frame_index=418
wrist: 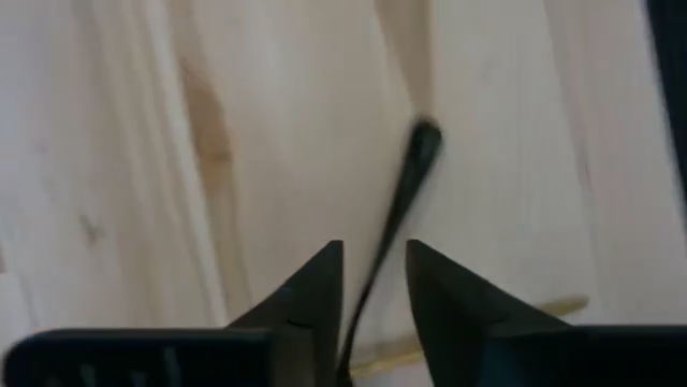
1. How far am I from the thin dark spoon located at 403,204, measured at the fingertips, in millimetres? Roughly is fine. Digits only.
56
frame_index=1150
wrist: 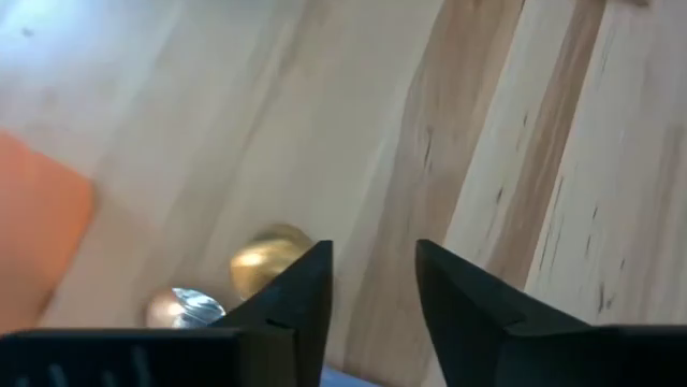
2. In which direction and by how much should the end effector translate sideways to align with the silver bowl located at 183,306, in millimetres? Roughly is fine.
left 87
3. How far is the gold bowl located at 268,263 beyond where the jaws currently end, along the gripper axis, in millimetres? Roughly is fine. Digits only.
49
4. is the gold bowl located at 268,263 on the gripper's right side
No.
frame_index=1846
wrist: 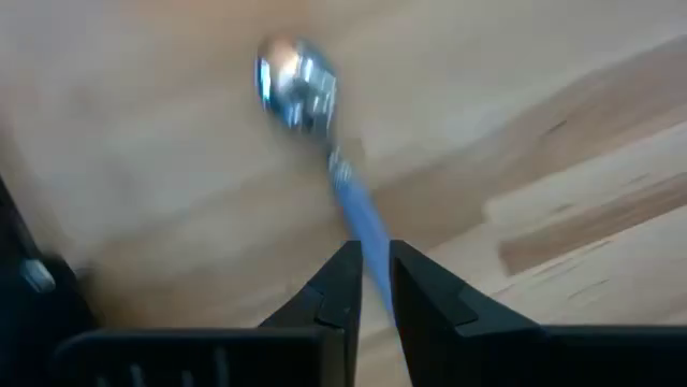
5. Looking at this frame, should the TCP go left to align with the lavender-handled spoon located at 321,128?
Yes.
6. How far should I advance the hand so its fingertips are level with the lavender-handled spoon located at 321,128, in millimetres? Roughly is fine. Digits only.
84
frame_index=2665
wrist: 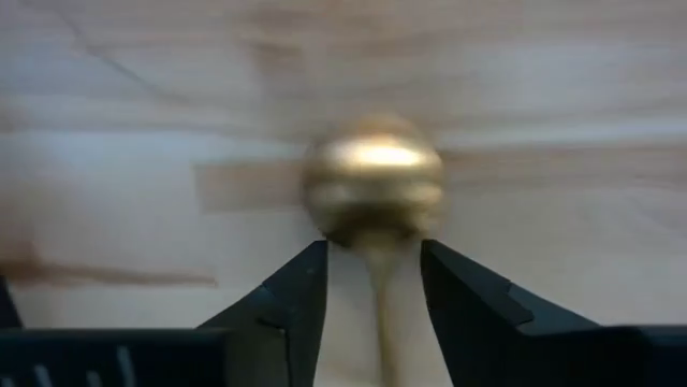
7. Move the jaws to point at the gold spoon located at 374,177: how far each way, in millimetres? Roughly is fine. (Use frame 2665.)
left 2, up 28
